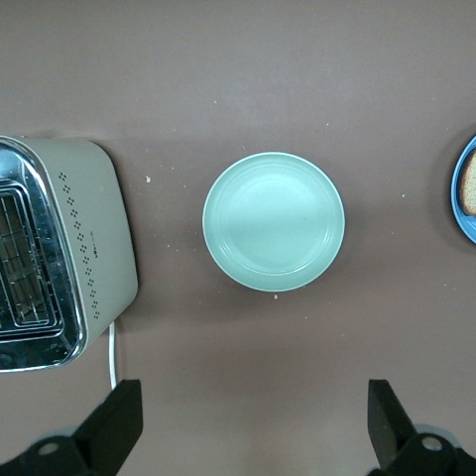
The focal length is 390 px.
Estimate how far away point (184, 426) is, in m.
0.65
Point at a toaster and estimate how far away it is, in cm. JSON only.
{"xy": [43, 202], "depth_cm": 37.6}
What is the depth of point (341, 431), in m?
0.65
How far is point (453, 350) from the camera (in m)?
0.61
